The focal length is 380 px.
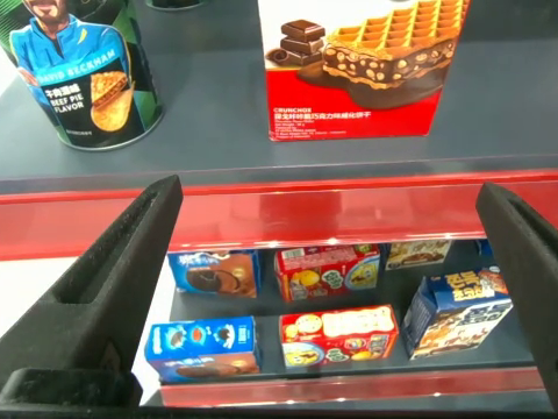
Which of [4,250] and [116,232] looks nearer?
[116,232]

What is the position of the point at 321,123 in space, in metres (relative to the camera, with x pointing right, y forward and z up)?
(0.024, 0.215, 0.048)

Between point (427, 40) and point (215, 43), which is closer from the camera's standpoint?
point (427, 40)

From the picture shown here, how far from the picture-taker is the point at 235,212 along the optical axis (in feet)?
0.704

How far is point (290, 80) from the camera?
0.639 ft

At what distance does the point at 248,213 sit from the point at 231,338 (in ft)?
0.950

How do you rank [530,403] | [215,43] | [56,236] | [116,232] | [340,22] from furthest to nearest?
[530,403]
[215,43]
[56,236]
[340,22]
[116,232]

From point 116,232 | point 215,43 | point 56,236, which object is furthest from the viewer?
point 215,43

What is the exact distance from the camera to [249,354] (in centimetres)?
45.4

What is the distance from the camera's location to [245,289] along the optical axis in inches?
22.07

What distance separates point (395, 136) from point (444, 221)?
0.187 feet

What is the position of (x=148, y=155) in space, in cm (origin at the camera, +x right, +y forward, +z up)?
(-7.6, 22.5, 3.1)

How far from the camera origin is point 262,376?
1.624 ft

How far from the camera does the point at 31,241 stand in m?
0.226

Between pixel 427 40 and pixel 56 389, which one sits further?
pixel 427 40

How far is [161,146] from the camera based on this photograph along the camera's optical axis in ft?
0.755

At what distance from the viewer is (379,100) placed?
0.202 meters

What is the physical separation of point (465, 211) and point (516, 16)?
21.9 centimetres

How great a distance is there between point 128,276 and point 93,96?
153 mm

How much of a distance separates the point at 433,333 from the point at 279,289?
0.744 ft

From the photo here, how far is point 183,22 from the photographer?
1.109 ft

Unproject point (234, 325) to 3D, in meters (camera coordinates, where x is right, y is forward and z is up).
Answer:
(-0.054, 0.467, -0.142)

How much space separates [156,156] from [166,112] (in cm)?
4.3
